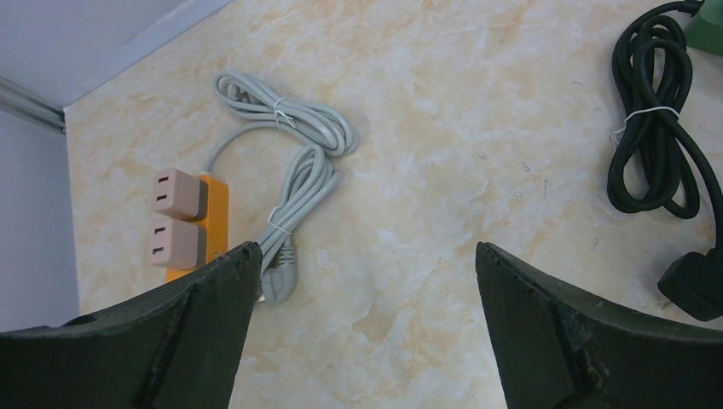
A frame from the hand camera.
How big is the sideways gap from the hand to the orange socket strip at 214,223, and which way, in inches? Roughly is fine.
6in left
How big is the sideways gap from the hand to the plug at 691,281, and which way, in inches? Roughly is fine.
8in right
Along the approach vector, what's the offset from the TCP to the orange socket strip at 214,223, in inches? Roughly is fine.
6in
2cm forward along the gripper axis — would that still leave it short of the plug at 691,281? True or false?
true
